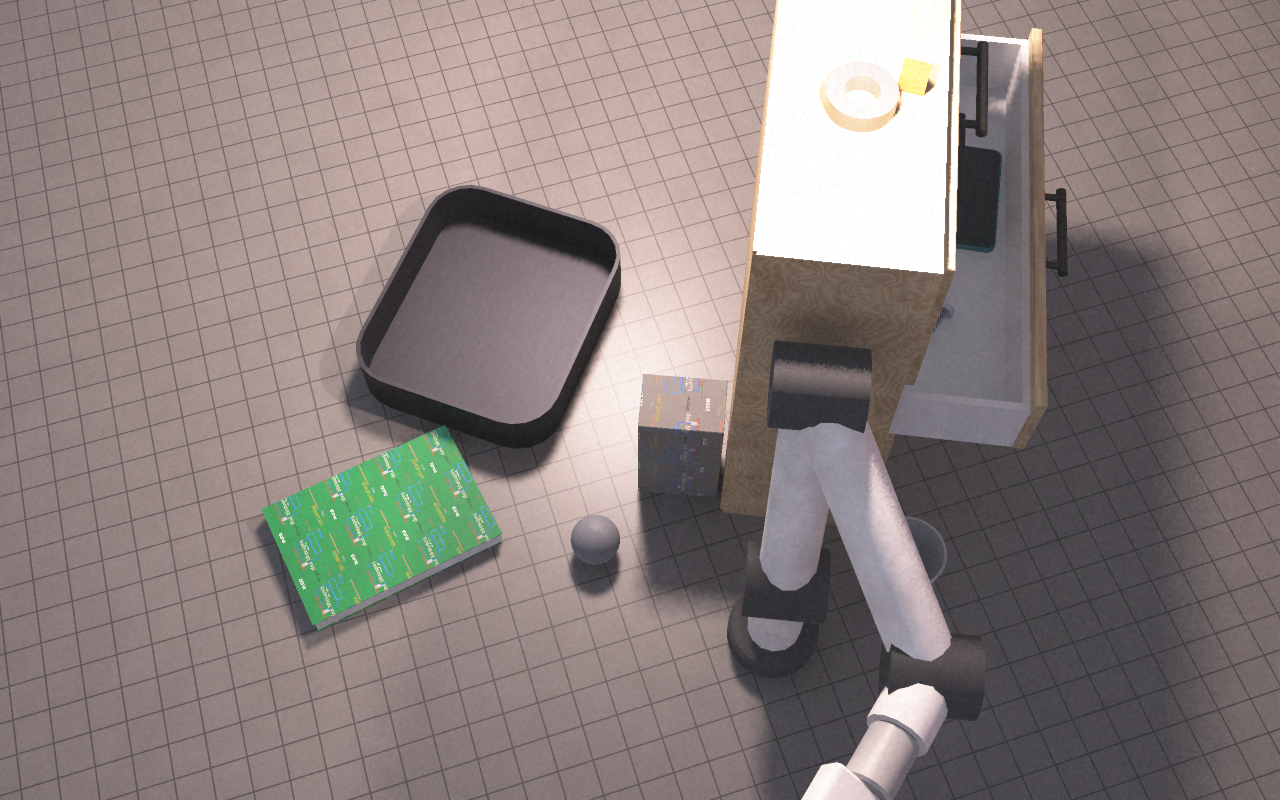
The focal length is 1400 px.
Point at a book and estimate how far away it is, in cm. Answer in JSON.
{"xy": [381, 527], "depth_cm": 162.2}
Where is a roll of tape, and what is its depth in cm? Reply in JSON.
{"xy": [855, 111], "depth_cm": 122.5}
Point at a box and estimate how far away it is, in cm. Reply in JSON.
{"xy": [681, 434], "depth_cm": 152.7}
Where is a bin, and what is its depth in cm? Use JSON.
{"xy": [491, 316], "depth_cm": 178.0}
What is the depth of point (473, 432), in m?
1.694
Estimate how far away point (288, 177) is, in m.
1.886
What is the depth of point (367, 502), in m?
1.637
